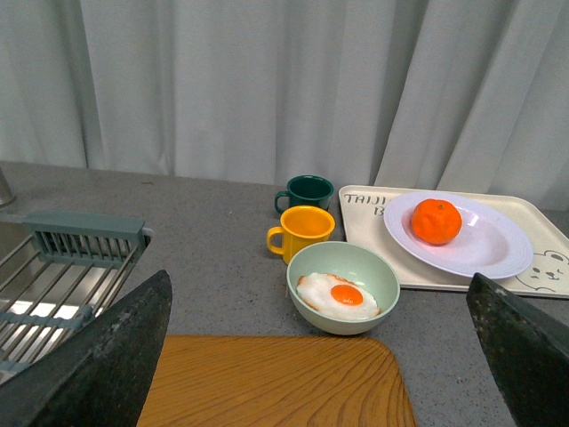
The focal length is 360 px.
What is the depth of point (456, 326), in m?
0.446
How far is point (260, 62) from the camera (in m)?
0.595
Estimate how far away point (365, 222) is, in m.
0.627
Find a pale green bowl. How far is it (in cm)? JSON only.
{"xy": [350, 261], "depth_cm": 47.8}
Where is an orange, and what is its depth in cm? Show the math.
Pixel: (436, 220)
Opposite edges: (414, 210), (458, 232)
Apparent span = √((458 - 414)² + (232 - 210)²) = 49 px
Real span ≈ 7.3 cm
Distance = focal length × real span / apparent span = 360 × 7.3 / 49 = 53.6 cm
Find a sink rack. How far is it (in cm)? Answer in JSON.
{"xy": [72, 264], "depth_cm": 60.5}
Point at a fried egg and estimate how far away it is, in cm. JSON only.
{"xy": [339, 298], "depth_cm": 43.7}
